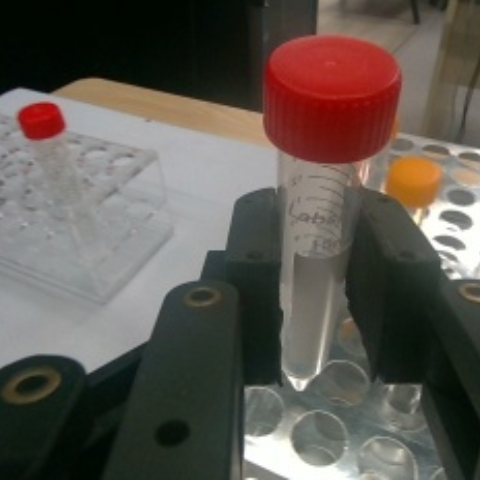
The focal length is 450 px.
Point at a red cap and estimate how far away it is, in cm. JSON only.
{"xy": [332, 79], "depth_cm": 6.1}
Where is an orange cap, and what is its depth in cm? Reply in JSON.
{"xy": [414, 172], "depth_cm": 17.7}
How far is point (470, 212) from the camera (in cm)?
24.7
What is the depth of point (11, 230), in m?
0.299
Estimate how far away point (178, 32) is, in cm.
140.4
